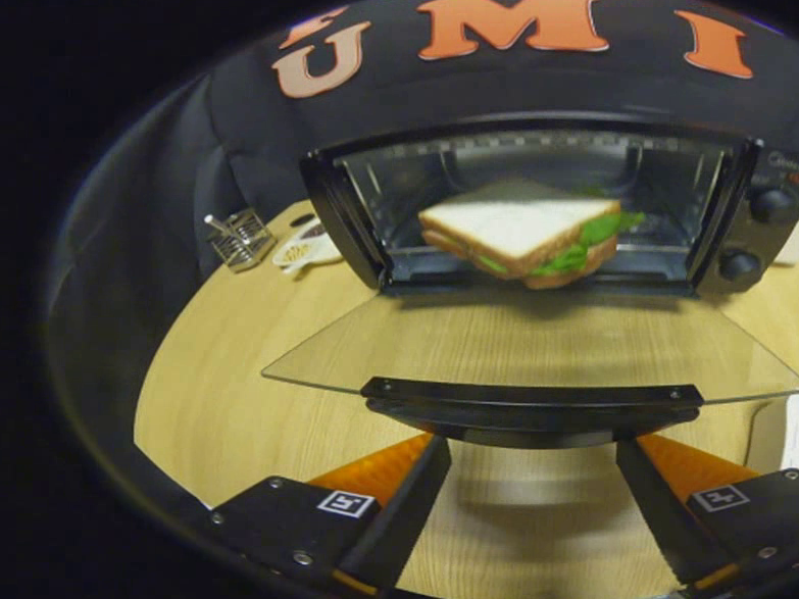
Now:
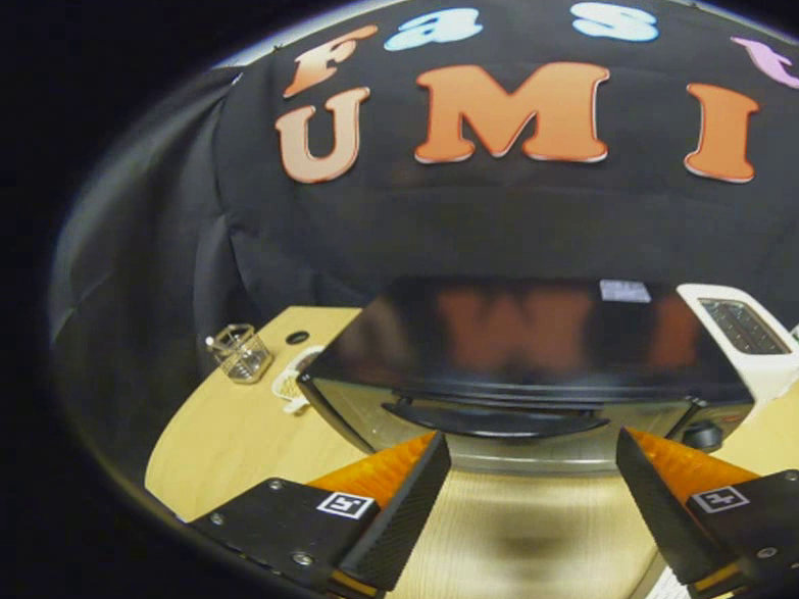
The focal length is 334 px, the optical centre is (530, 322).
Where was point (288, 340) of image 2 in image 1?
[292, 224]
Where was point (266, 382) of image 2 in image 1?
[267, 260]
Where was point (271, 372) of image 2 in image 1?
[274, 250]
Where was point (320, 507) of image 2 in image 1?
on the gripper
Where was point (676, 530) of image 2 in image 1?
on the gripper
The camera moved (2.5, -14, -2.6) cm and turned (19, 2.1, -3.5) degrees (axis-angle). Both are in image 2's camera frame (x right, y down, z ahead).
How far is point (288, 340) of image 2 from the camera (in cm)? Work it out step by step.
Match in image 1: (292, 224)
Lens distortion: too large to triangulate
Depth by eye ≈ 64.9 cm
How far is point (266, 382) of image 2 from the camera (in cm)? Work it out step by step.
Match in image 1: (267, 260)
Lens distortion: too large to triangulate
Depth by eye ≈ 50.1 cm
